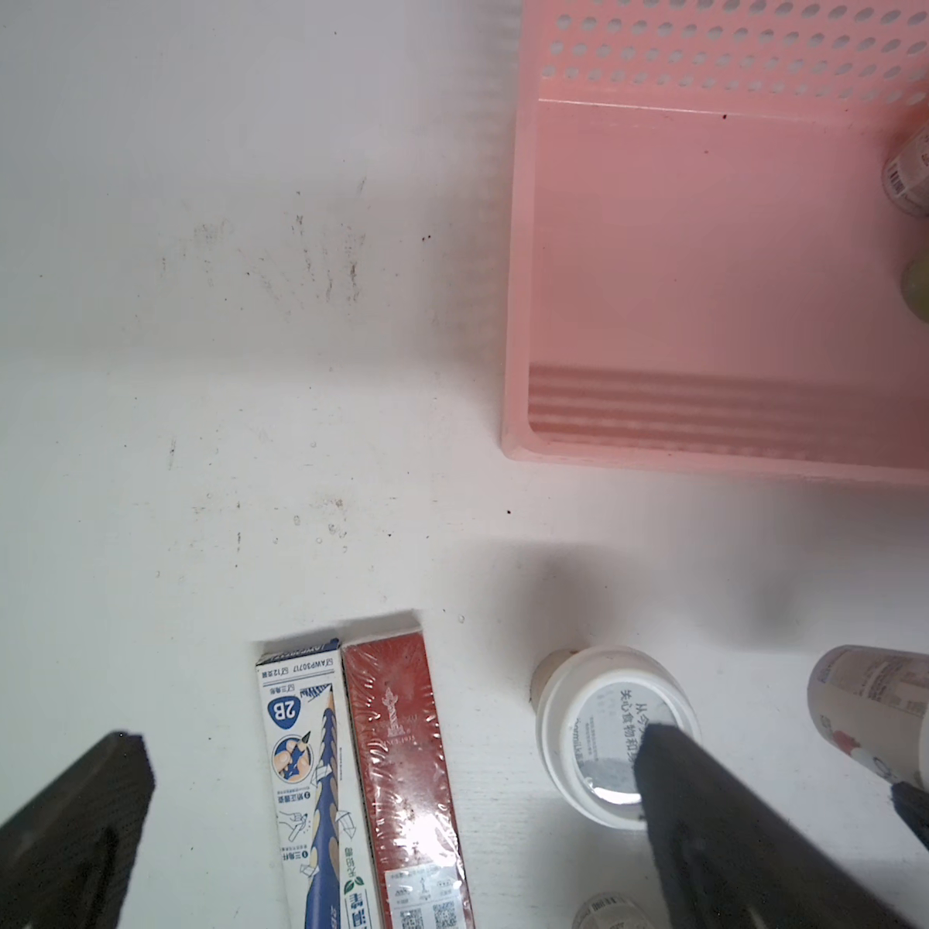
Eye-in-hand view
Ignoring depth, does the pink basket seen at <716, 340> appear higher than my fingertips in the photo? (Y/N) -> Y.
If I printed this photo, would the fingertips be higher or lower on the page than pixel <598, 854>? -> Higher.
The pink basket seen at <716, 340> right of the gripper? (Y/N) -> Y
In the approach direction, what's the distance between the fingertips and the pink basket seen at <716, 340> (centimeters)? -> 26.4 cm.
